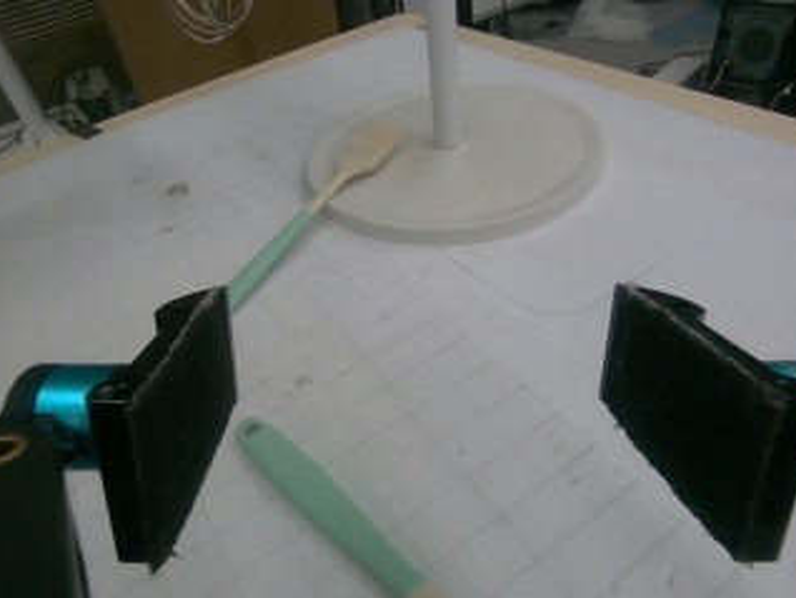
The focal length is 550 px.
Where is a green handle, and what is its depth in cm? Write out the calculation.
Pixel: (279, 459)
Edge pixels: (313, 523), (343, 493)
Size in the image = √((343 - 313)² + (523 - 493)²) = 42 px
Physical size ≈ 1.6 cm
Distance from the camera = focal length × physical size / size in the image = 550 × 1.6 / 42 = 21.0 cm
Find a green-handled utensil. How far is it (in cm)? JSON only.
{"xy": [369, 148], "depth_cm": 37.7}
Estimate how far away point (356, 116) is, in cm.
45.2
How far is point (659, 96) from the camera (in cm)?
42.0
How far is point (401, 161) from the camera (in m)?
0.384
